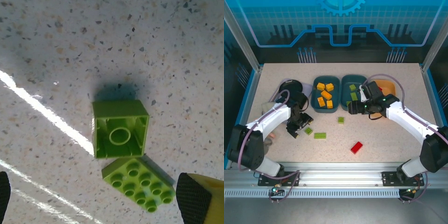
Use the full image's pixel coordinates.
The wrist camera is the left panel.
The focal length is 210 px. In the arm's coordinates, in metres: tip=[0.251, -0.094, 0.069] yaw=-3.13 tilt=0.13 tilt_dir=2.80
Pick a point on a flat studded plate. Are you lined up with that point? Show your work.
Flat studded plate: at (139, 183)
Going straight down, the gripper lands at: (83, 113)
Gap right in the picture ≈ 0.043 m
Gap up in the picture ≈ -0.062 m
Picture right, in the arm's axes = (cos(yaw), sin(yaw)) = (cos(-3.13), sin(-3.13)) = (-1.000, -0.012)
Picture up, in the arm's axes = (-sin(yaw), cos(yaw)) = (0.012, -1.000)
Move = gap right × picture right + gap up × picture up = 0.043 × (-1.000, -0.012) + (-0.062) × (0.012, -1.000) = (-0.044, 0.061) m
Goal = tip + move = (0.251, -0.094) + (-0.044, 0.061) = (0.207, -0.033) m
Length of the move = √((-0.044)² + 0.061²) = 0.075 m
Lined up (within 0.02 m)? 0.075 ≥ 0.02, so no
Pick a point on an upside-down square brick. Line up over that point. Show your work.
Upside-down square brick: at (121, 129)
Going straight down, the gripper lands at: (83, 113)
Gap right in the picture ≈ 0.023 m
Gap up in the picture ≈ -0.003 m
Picture right, in the arm's axes = (cos(yaw), sin(yaw)) = (cos(-3.13), sin(-3.13)) = (-1.000, -0.012)
Picture up, in the arm's axes = (-sin(yaw), cos(yaw)) = (0.012, -1.000)
Move = gap right × picture right + gap up × picture up = 0.023 × (-1.000, -0.012) + (-0.003) × (0.012, -1.000) = (-0.023, 0.003) m
Goal = tip + move = (0.251, -0.094) + (-0.023, 0.003) = (0.228, -0.091) m
Length of the move = √((-0.023)² + 0.003²) = 0.023 m
Lined up before the move (within 0.02 m)? 0.023 ≥ 0.02, so no
